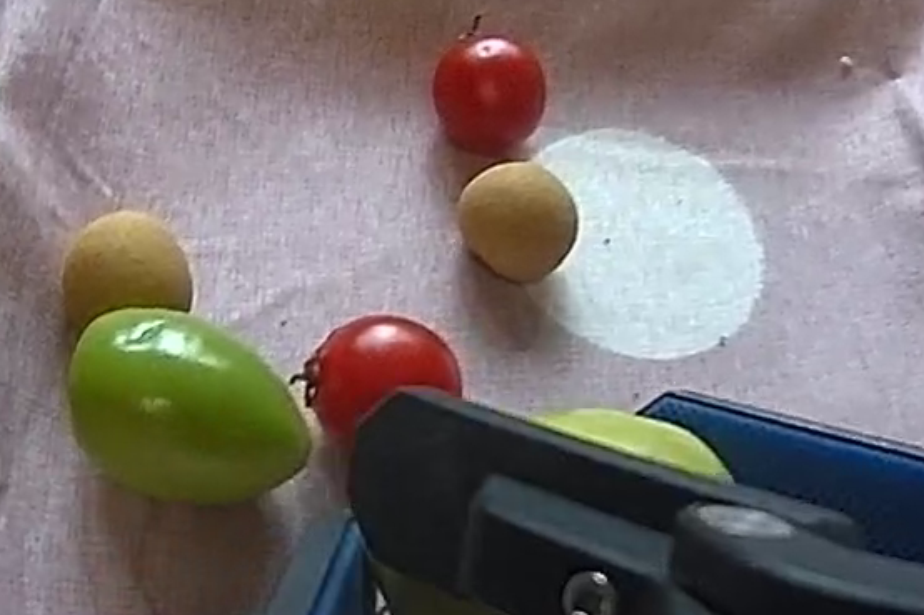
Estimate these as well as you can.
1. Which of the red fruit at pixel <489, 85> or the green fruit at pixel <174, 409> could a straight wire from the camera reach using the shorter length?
the green fruit
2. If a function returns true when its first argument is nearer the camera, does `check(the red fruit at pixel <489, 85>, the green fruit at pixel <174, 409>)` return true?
no
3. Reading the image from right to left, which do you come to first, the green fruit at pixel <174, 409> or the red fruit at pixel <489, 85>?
the red fruit
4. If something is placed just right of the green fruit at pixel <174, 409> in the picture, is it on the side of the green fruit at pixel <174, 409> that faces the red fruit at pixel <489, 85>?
yes
